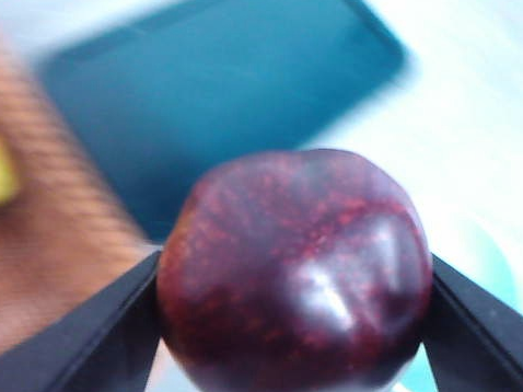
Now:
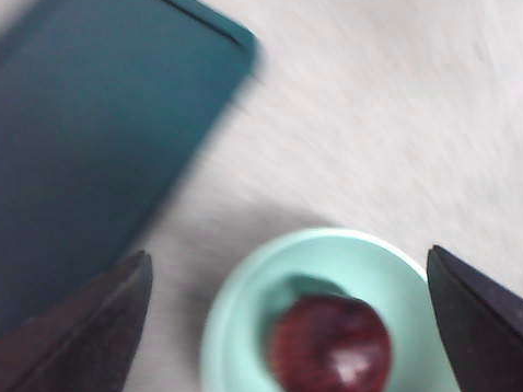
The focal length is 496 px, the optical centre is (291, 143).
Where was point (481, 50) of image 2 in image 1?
out of view
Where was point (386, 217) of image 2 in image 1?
[471, 224]
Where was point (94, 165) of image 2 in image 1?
[261, 100]
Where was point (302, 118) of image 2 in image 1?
[424, 125]
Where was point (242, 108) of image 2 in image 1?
[380, 104]
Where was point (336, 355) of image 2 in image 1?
hidden
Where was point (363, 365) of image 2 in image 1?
hidden
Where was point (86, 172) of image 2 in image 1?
[254, 103]
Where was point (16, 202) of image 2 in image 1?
[197, 104]
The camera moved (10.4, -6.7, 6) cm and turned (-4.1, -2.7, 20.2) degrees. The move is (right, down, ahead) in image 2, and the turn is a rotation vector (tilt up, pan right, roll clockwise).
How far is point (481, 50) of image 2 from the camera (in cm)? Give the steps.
Match in image 1: out of view, so can't triangulate
Depth by eye ≈ 37.8 cm
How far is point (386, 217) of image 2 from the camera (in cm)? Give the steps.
Match in image 1: (471, 224)
Lens distortion: small
With the camera's turn undone = (471, 224) rotated by (4.1, 2.7, -20.2) degrees = (508, 118)
Parallax in x = 508 − 386 = 122 px
Pixels from centre = 508 − 291 = 217 px
Depth = (focal length × move right − pixels from centre × move ahead) / parallax = (496 × 10.4 − 217 × 6) / 122 = (5158.4 − 1302) / 122 = 3856.4 / 122 = 31.6 cm
